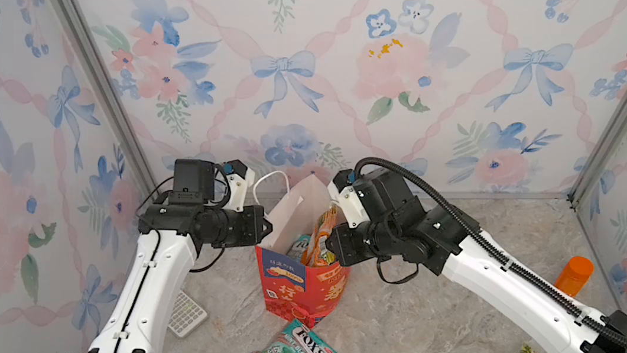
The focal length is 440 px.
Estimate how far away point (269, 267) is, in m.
0.83
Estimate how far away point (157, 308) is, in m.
0.49
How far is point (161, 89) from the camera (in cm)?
101.7
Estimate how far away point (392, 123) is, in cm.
109.4
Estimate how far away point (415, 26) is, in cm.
91.9
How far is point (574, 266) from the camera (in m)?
0.96
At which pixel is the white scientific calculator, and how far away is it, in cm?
(187, 313), 98.2 cm
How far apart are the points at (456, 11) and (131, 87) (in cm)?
73.2
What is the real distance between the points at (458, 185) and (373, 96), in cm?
37.4
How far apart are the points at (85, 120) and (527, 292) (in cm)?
93.9
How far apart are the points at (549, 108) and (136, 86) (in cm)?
97.1
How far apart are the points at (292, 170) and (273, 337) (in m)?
0.47
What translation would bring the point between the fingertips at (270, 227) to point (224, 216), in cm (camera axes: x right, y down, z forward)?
-5.2, -1.4, -13.2
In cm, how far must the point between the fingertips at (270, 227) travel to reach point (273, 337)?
26.4
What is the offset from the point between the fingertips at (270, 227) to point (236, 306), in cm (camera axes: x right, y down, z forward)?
-10.6, 17.5, 17.1
